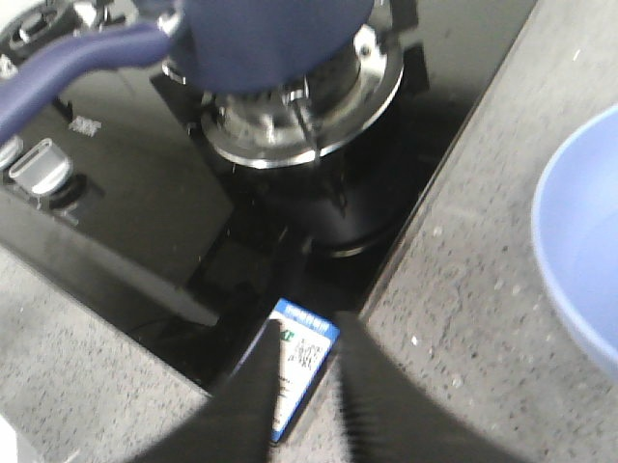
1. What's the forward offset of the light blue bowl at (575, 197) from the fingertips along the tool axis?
Around 11.2 cm to go.
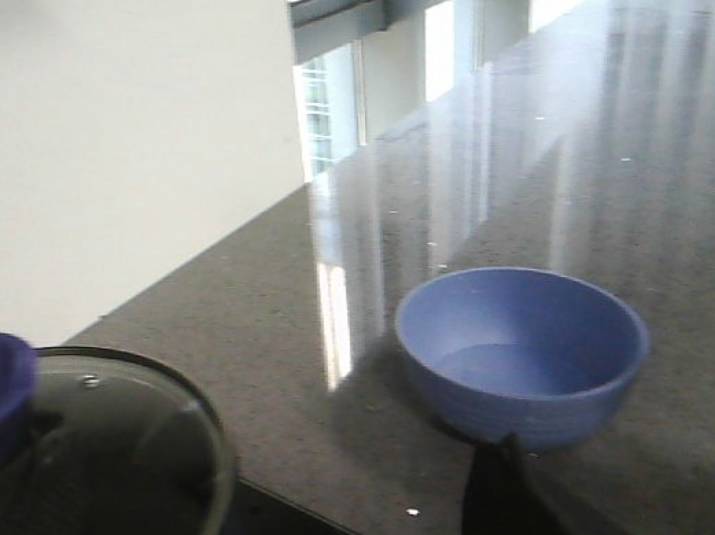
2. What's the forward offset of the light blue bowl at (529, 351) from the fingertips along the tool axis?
Around 33.5 cm to go.
